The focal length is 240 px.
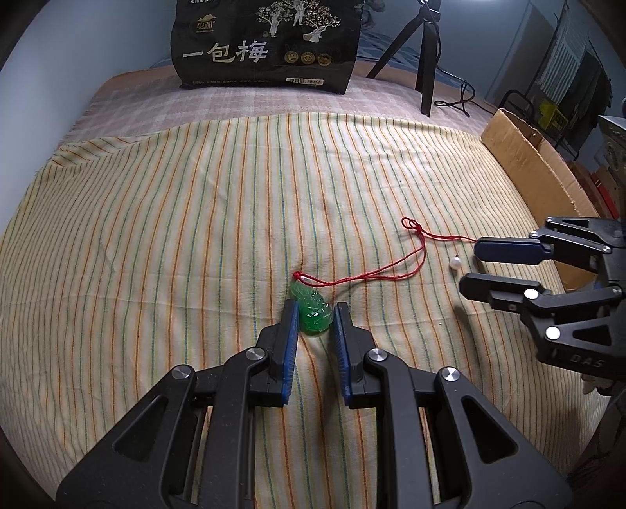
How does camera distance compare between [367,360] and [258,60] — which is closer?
[367,360]

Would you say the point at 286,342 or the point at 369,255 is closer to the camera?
the point at 286,342

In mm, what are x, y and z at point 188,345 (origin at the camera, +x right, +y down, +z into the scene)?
(-62, 49, 101)

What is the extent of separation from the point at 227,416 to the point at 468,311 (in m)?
0.150

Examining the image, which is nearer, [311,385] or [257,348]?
[257,348]

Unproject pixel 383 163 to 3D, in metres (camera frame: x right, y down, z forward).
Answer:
(0.060, -0.071, 0.191)

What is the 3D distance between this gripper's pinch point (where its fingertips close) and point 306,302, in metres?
0.013

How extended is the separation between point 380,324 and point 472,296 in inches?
2.47

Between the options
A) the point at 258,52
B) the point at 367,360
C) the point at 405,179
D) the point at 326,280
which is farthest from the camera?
the point at 258,52

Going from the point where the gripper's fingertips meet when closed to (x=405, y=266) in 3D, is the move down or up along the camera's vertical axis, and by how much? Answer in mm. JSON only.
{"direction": "up", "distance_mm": 22}

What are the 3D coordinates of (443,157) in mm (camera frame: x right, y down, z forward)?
(138, -95, 216)

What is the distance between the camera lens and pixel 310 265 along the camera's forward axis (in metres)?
0.134

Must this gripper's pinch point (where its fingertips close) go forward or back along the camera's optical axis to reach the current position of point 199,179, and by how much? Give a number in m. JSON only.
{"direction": "forward", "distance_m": 0.023}

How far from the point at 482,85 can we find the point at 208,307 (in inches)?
95.98

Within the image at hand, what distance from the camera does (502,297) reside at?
10.1 centimetres

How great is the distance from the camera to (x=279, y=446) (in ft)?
0.274

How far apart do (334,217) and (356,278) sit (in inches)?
1.68

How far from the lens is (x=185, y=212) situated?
13.8cm

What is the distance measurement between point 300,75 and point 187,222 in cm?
23.2

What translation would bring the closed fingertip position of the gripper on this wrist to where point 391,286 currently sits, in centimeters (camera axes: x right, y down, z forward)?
(4.6, -1.2, 0.4)

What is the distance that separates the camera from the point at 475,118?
1.103 ft

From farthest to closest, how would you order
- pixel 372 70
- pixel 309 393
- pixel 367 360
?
pixel 372 70, pixel 309 393, pixel 367 360

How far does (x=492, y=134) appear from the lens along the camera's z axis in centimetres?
24.3

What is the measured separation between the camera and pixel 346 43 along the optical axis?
211mm

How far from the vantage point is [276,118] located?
20.6 centimetres

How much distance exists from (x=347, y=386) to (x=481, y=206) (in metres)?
0.210

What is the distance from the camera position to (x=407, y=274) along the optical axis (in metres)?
0.140
